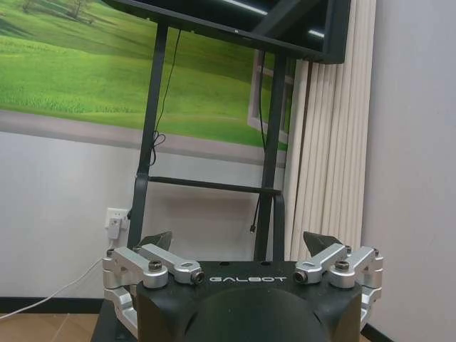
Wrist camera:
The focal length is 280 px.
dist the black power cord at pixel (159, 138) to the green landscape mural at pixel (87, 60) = 42.4cm
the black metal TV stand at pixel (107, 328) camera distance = 88.3cm
